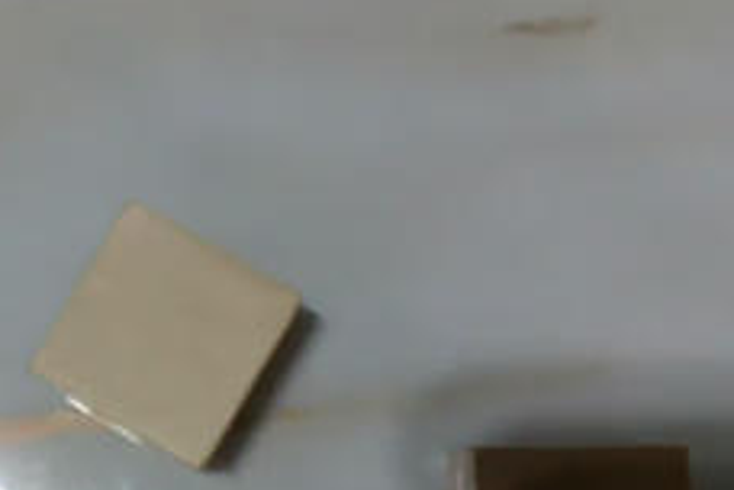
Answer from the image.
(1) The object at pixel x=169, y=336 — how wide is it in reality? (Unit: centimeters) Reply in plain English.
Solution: Around 2.9 cm, I'd say.
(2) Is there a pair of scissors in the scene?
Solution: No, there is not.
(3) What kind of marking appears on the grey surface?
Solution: Faint brownish streaks
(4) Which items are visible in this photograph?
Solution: A beige square block and a partly visible dark brown object rest on a grey surface.
